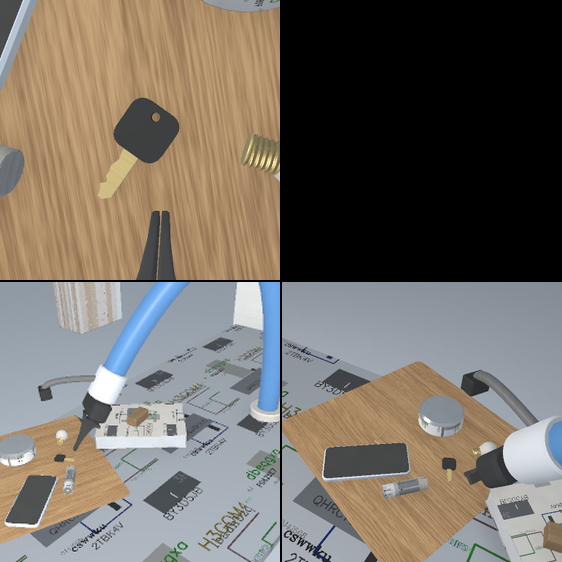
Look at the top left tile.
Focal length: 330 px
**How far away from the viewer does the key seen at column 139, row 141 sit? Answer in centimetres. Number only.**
14.7

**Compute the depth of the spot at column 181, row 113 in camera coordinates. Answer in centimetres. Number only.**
14.7

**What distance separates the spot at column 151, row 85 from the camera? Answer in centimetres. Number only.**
14.8

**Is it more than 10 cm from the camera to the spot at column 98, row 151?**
yep

